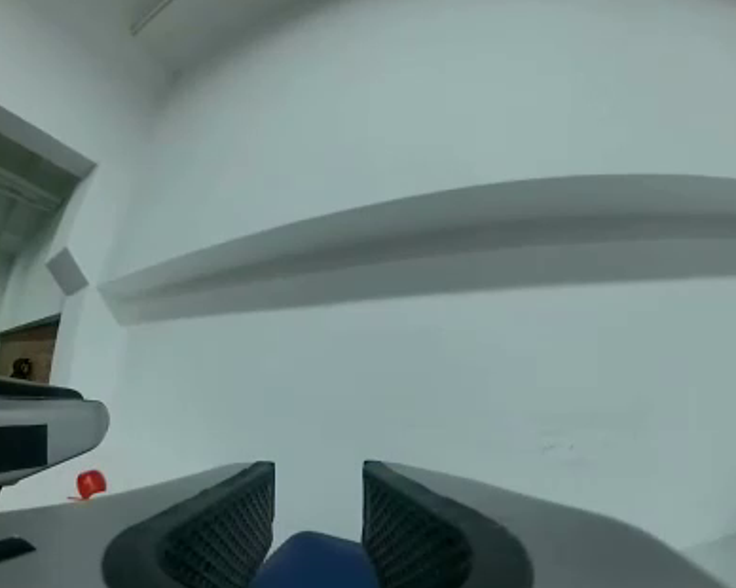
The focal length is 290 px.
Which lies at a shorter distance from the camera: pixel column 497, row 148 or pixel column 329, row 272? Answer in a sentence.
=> Comparing pixel column 497, row 148 and pixel column 329, row 272, the smaller distance from the camera belongs to pixel column 497, row 148.
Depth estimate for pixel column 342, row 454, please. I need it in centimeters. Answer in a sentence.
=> The camera is separated from pixel column 342, row 454 by 62.1 cm.
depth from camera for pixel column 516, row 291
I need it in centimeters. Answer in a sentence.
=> The photo places pixel column 516, row 291 at a depth of 63.1 cm.
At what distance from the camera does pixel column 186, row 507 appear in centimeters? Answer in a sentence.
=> Pixel column 186, row 507 has a depth from the camera of 5.6 cm.
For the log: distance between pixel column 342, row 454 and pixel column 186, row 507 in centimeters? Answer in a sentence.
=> The direct distance between pixel column 342, row 454 and pixel column 186, row 507 works out to 65.2 cm.
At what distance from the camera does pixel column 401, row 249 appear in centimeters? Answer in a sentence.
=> Measured from the camera, pixel column 401, row 249 is 73.7 cm away.
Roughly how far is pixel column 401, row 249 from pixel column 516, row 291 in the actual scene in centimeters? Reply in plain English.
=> Straight-line distance, pixel column 401, row 249 to pixel column 516, row 291: 29.4 cm.
